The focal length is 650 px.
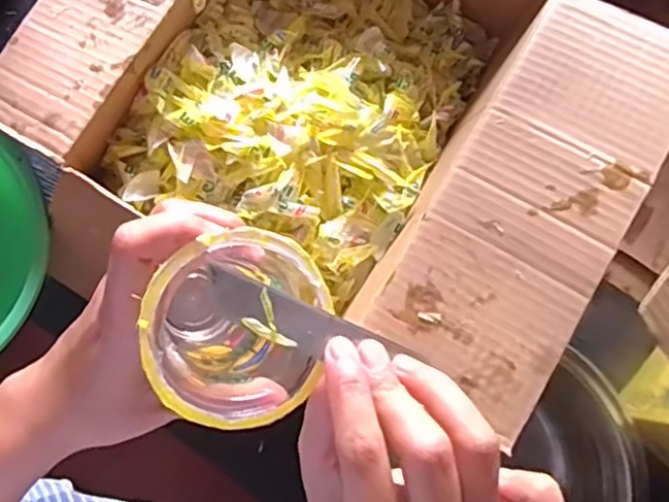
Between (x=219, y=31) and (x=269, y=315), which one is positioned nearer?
(x=269, y=315)

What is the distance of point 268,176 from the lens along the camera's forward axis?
49.4 cm

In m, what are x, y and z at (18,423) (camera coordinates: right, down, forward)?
(-0.139, 0.076, 0.270)

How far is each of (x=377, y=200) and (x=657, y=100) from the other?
0.205 meters

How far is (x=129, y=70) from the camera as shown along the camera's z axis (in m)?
0.453

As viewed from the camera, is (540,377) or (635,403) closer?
(540,377)

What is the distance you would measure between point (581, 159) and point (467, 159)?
0.077 metres

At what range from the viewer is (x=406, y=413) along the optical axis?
0.773 feet

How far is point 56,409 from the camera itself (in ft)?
0.851

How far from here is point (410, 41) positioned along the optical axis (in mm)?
583

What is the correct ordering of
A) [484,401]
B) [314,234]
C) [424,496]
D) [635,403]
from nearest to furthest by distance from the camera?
1. [424,496]
2. [484,401]
3. [314,234]
4. [635,403]

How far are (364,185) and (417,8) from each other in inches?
7.49

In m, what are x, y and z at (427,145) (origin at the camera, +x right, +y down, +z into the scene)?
(0.072, -0.088, 0.551)

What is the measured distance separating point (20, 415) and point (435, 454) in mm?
174

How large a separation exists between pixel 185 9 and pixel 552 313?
340 mm

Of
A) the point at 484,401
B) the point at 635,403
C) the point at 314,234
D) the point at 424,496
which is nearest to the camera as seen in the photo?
the point at 424,496

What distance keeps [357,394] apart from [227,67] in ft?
1.168

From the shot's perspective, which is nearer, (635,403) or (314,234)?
(314,234)

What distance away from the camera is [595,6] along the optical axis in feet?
1.693

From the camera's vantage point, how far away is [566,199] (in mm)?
484

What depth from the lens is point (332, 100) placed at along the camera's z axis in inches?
19.96

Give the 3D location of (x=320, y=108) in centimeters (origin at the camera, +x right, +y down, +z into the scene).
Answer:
(-1.4, -11.1, 49.9)

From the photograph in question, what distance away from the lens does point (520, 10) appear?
59.7cm
